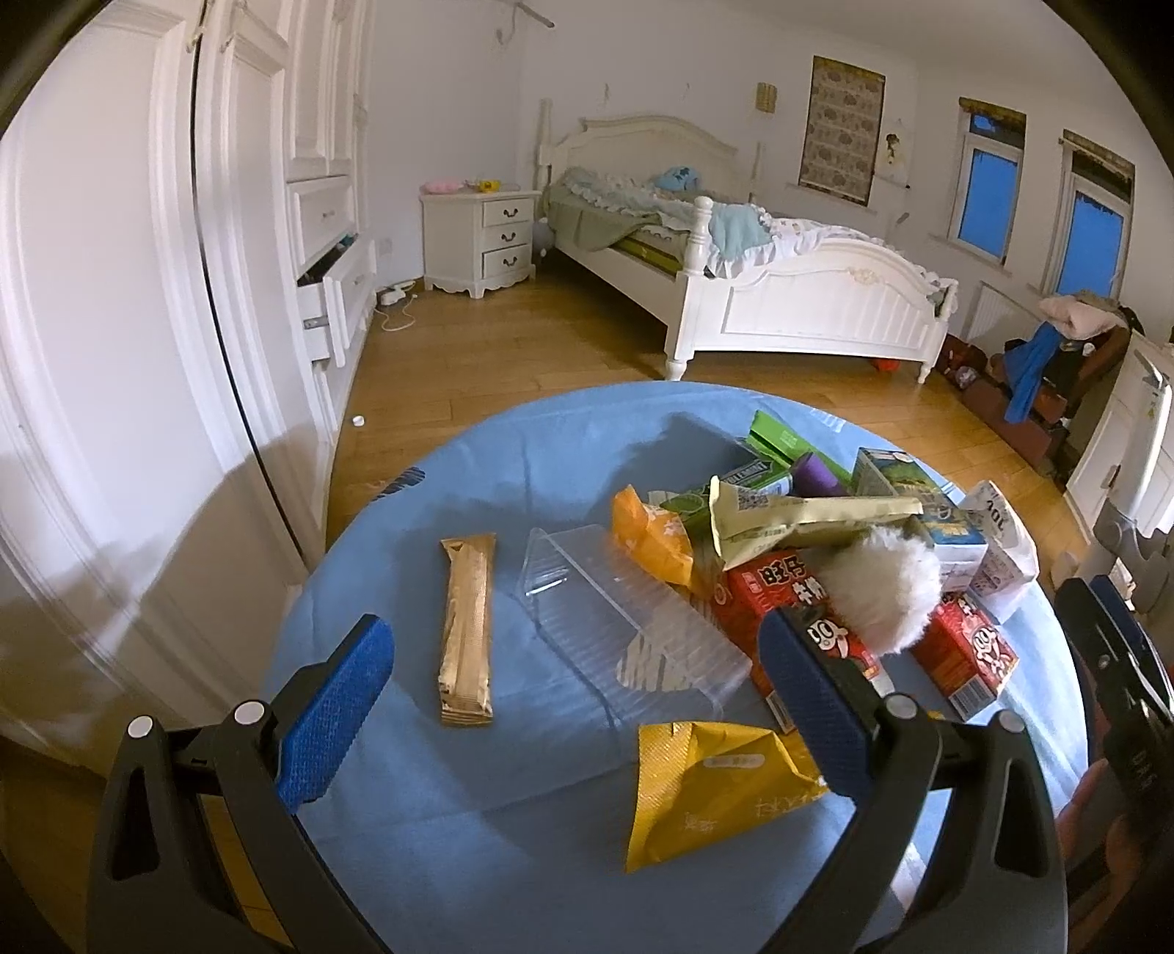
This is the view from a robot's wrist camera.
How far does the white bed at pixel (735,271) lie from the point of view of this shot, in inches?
51.4 inches.

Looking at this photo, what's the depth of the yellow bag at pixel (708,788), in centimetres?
It's roughly 13.3 centimetres from the lens.

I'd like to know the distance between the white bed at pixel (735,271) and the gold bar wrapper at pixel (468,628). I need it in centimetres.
approx 147.2 centimetres

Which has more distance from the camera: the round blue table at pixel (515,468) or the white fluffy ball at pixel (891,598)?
The round blue table is further away.

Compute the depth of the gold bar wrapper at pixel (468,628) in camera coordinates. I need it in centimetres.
20.2 centimetres from the camera.

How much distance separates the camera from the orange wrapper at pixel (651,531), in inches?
About 8.4 inches.

